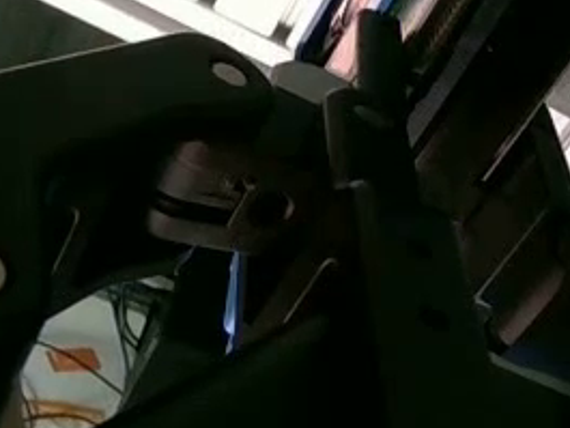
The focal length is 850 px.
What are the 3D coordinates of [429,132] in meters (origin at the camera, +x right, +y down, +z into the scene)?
(0.024, -0.013, 0.138)

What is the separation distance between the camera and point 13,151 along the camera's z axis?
0.087 m

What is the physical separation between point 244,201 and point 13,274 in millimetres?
42

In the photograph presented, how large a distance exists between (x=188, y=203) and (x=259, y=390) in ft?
0.121

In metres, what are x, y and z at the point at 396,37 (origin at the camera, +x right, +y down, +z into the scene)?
(0.018, -0.029, 0.138)

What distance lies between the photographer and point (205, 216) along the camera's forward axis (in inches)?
4.40

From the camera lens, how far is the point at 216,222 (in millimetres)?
113

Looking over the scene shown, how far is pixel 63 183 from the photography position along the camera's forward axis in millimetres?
93

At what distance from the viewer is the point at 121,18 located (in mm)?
430

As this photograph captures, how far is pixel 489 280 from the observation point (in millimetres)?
134

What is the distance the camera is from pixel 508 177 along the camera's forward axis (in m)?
0.138

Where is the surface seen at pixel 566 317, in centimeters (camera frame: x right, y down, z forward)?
(3.8, 1.4, 11.3)

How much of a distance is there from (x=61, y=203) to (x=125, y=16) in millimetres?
353

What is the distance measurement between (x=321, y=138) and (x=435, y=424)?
52mm

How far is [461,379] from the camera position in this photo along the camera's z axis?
3.10 inches

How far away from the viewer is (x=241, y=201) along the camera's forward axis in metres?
0.112
